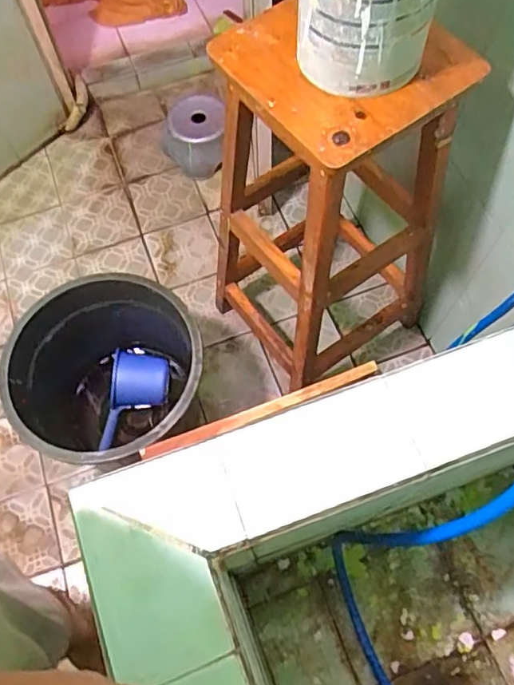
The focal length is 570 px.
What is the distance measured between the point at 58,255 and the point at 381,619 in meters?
1.281

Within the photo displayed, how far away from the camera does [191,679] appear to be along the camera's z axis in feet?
1.813

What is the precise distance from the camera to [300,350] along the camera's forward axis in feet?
4.265

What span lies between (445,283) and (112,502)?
0.995 meters

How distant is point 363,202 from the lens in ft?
5.946

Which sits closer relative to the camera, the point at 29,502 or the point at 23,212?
the point at 29,502

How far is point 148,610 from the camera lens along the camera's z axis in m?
0.577

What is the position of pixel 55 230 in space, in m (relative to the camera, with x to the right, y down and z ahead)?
(-0.623, -0.347, 1.737)

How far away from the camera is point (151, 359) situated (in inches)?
55.24

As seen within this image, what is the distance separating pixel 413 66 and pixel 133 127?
57.41 inches

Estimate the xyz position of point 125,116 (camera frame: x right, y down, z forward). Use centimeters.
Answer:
(-46.8, -80.6, 198.3)

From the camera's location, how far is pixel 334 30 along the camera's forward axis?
27.23 inches

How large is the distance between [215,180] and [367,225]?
1.702 feet

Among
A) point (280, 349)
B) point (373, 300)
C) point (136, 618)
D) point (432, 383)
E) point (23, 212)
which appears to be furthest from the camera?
point (23, 212)

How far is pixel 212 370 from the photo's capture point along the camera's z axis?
60.96 inches

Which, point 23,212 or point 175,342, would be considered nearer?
point 175,342

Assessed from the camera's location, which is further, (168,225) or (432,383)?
(168,225)

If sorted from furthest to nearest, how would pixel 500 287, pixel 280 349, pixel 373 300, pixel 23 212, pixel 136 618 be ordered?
pixel 23 212
pixel 373 300
pixel 280 349
pixel 500 287
pixel 136 618

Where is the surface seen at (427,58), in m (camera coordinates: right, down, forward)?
(0.251, -0.418, 0.827)

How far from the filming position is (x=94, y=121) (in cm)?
195.6

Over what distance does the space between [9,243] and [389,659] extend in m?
1.487

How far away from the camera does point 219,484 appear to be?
2.003 ft

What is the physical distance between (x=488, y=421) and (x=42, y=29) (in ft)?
6.718
